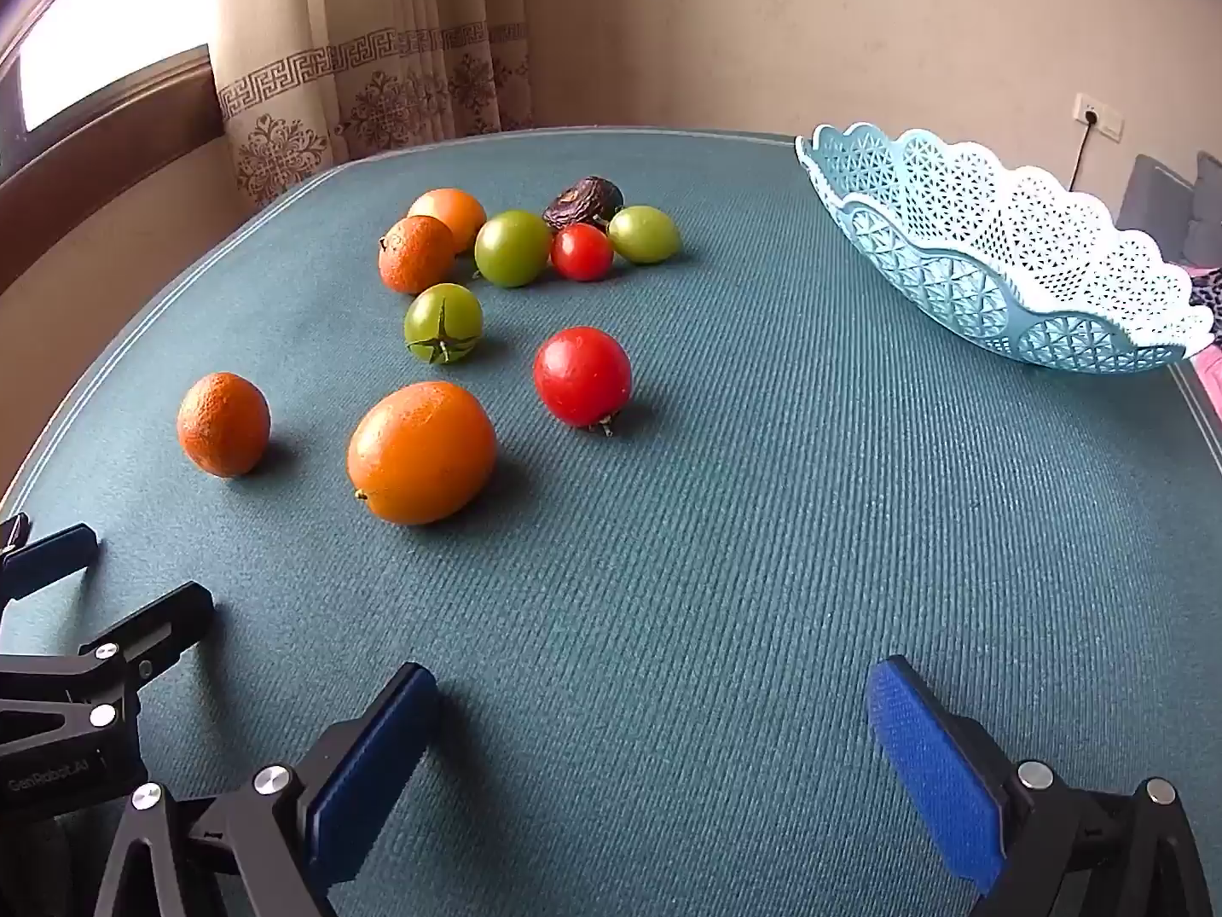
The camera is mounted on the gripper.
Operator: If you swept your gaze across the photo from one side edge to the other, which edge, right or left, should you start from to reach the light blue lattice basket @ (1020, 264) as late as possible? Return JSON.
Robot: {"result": "left"}
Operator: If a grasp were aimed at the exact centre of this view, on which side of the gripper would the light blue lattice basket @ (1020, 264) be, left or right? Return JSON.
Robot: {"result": "right"}
